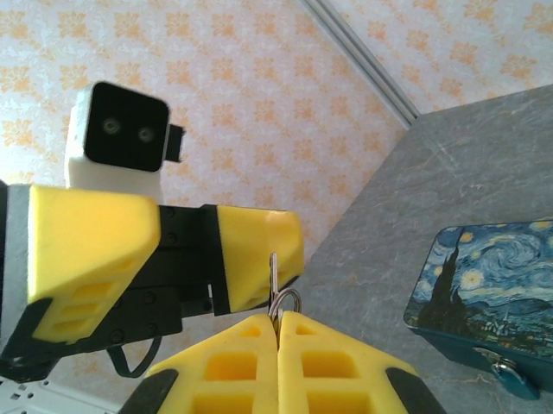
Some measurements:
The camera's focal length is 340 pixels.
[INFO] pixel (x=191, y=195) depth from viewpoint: 71.5 centimetres
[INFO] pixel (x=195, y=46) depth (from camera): 69.6 centimetres
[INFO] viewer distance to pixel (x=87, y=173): 16.4 centimetres
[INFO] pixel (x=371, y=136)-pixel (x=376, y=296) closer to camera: pixel (x=376, y=296)
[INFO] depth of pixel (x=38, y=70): 61.0 centimetres
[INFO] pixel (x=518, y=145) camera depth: 50.1 centimetres
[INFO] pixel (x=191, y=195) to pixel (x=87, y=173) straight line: 55.9 centimetres
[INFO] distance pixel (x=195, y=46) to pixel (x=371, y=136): 46.0 centimetres
